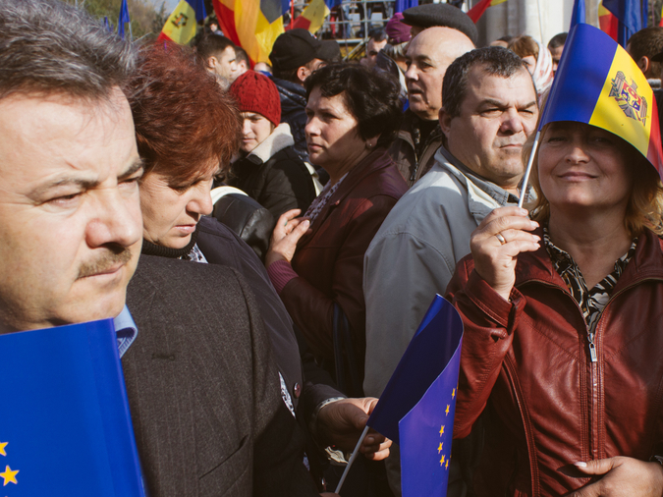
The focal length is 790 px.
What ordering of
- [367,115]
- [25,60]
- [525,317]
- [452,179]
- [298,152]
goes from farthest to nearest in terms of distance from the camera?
[298,152], [367,115], [452,179], [525,317], [25,60]

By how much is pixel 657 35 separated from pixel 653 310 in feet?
14.5

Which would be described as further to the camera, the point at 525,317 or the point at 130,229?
the point at 525,317

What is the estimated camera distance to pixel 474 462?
248 cm

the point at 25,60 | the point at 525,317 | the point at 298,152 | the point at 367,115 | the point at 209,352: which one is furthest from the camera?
the point at 298,152

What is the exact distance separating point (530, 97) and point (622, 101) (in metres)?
0.86

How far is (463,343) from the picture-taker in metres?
1.93

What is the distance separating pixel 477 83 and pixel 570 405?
4.50 ft

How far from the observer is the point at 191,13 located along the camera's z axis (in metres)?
11.5

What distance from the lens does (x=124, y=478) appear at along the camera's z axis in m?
1.06

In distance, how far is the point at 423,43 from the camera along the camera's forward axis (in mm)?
4398

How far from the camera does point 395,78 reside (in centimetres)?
545

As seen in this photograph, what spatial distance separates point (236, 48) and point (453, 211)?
503 centimetres

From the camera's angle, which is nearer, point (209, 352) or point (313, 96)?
point (209, 352)

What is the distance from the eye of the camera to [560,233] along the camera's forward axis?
222cm

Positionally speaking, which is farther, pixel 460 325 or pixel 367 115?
pixel 367 115

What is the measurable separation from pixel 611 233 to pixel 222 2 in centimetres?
561

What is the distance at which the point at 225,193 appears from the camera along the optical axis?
3.58 m

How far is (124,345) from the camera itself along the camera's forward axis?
4.72ft

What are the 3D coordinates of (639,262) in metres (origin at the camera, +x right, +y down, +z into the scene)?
(0.82, 0.04, 2.06)

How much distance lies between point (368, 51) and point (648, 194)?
8.76 metres

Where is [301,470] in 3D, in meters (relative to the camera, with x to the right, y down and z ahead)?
(-0.06, 0.47, 1.64)

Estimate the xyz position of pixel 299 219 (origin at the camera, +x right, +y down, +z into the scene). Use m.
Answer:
(-0.15, -0.13, 3.69)
